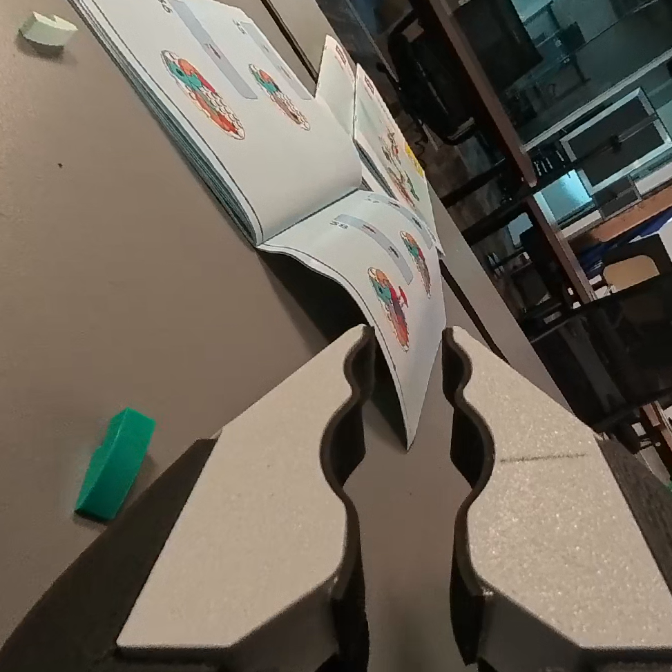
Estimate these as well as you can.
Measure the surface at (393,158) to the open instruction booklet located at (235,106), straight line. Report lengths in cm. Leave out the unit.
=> 24.8
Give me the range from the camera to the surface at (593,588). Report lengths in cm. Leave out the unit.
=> 6.4
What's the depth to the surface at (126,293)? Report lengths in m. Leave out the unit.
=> 0.174
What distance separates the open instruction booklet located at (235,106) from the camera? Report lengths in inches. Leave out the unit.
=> 11.2
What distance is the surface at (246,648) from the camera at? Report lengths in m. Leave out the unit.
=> 0.063
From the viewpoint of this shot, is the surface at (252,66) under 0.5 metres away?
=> Yes.
